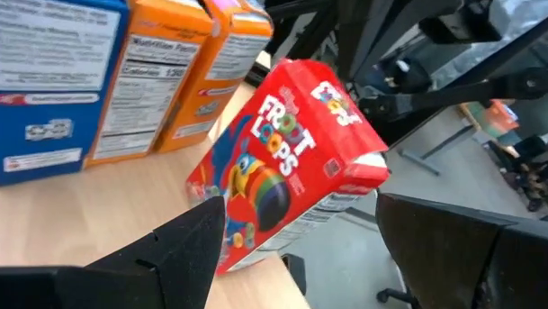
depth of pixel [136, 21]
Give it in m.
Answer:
0.120 metres.
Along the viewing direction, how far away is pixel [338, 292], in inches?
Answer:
58.3 inches.
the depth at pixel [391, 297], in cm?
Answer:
161.9 centimetres.
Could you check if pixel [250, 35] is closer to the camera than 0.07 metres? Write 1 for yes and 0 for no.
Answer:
0
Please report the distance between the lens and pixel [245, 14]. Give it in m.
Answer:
0.161 metres.
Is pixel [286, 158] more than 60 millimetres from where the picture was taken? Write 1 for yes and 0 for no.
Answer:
1
